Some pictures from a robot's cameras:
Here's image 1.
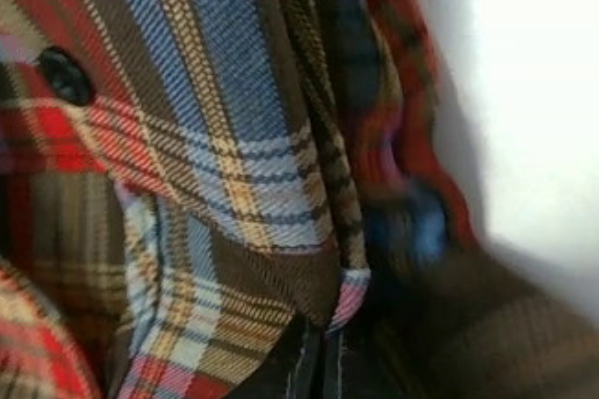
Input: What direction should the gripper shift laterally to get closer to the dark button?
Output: Left.
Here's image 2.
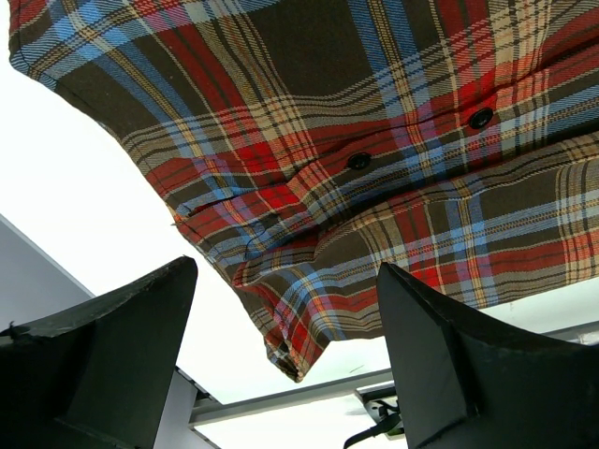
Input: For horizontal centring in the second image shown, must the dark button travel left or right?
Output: Left.
